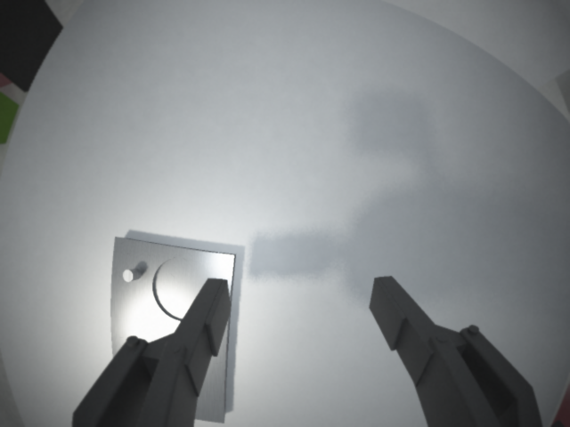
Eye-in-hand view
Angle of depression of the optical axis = 79 degrees
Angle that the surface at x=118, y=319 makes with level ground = 0 degrees
